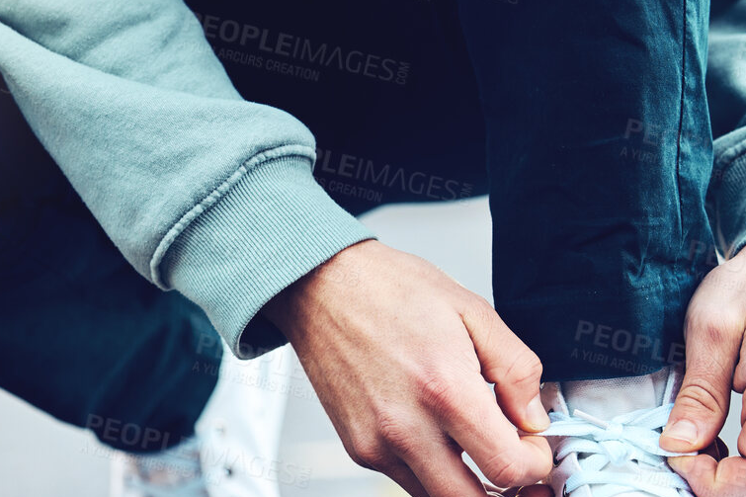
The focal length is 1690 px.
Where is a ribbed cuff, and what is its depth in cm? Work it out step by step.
Pixel: (258, 249)
Edge pixels: (201, 307), (317, 184)
Apparent span = sqrt((317 - 201)**2 + (307 - 184)**2) = 169 px
True span ~ 7.1 cm
Distance from the camera = focal length * true span / apparent span = 1690 * 7.1 / 169 = 71.0 cm
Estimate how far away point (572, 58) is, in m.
0.709
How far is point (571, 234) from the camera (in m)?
0.700
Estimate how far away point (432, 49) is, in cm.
93.4
